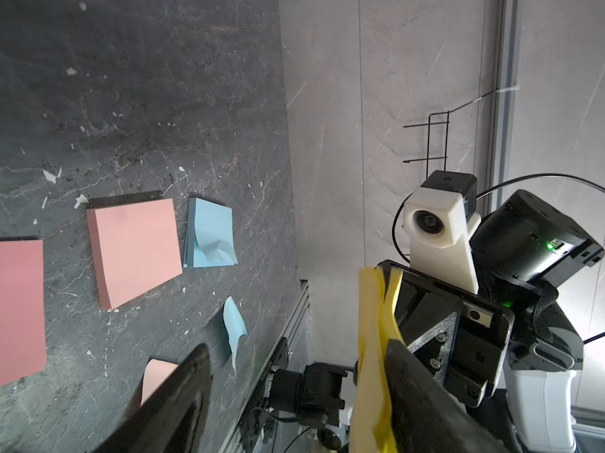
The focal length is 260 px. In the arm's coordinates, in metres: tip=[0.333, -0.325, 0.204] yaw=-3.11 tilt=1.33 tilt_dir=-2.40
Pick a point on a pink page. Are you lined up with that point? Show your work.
Pink page: pixel (9, 308)
Spot straight below the gripper: (7, 329)
Gap right in the image ~ -0.001 m
Gap up in the image ~ 0.011 m
Image right, in the arm's axes = (cos(yaw), sin(yaw)) = (cos(-3.11), sin(-3.11)) = (-1.000, -0.032)
Image up, in the arm's axes = (-sin(yaw), cos(yaw)) = (0.032, -1.000)
Move = gap right * image right + gap up * image up = -0.001 * (-1.000, -0.032) + 0.011 * (0.032, -1.000) = (0.001, -0.011) m
Target = tip + move = (0.333, -0.325) + (0.001, -0.011) = (0.334, -0.336) m
Length of the move = sqrt(0.001**2 + (-0.011)**2) = 0.011 m
Lined up (within 0.02 m)? 0.011 < 0.02, so yes
